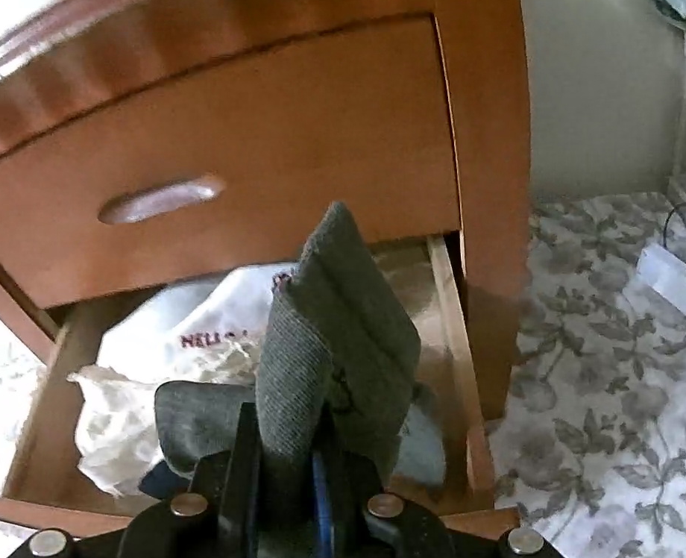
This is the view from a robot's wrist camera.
(1) From this vantage point, how far off is the wooden nightstand at 241,127, in centimetres?
Solution: 25.1 cm
(2) Seen from the camera, which is farther off, the crumpled cream cloth at 115,427 or pixel 540,315?
Solution: Pixel 540,315
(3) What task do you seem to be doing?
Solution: I seem to be putting a cloth item into an open drawer or taking it out.
(4) Find the distance between the crumpled cream cloth at 115,427 and the wooden nightstand at 241,127. In centimetres, please.
Solution: 22.5 cm
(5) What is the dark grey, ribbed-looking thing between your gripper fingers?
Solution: It is a piece of grey knitted or woven fabric, possibly a sock.
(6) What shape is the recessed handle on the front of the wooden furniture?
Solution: A long oval
(7) Distance between pixel 49,94 and pixel 540,315 please
In centimetres, please.
Solution: 57.0 cm
